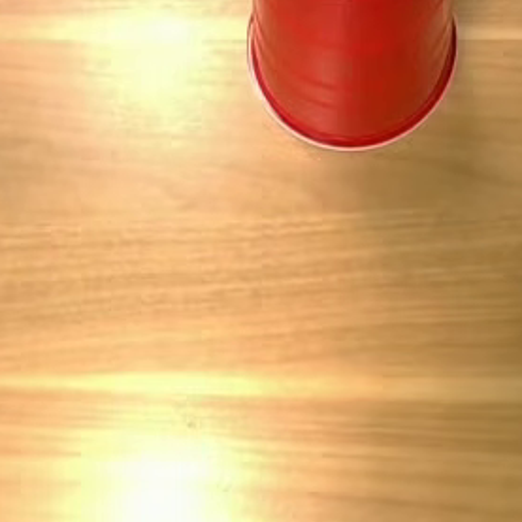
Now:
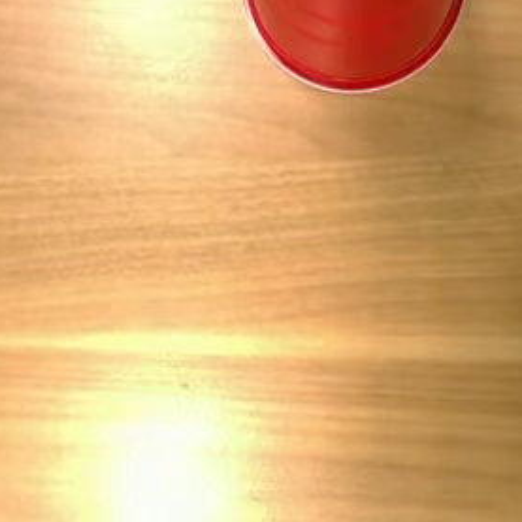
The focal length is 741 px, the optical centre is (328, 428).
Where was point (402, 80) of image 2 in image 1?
[397, 138]
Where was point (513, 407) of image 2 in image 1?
[504, 445]
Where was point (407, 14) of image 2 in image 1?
[401, 80]
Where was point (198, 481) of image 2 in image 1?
[203, 516]
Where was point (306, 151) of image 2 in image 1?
[307, 204]
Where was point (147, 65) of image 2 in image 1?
[158, 124]
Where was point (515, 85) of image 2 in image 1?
[503, 143]
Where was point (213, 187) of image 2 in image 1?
[219, 237]
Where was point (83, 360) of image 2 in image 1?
[94, 400]
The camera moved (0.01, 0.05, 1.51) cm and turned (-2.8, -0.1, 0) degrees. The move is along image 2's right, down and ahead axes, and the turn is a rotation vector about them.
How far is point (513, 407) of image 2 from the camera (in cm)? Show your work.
In image 1: (504, 445)
Lens distortion: small
Without the rotation = (504, 445) rotated by (2.8, 0.1, 0) degrees = (505, 409)
Shift in x = 505 - 513 = -8 px, too small to triangulate
Depth by eye ≈ 32.7 cm
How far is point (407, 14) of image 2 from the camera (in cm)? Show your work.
In image 1: (401, 80)
Lens distortion: too large to triangulate
Depth by eye ≈ 27.3 cm
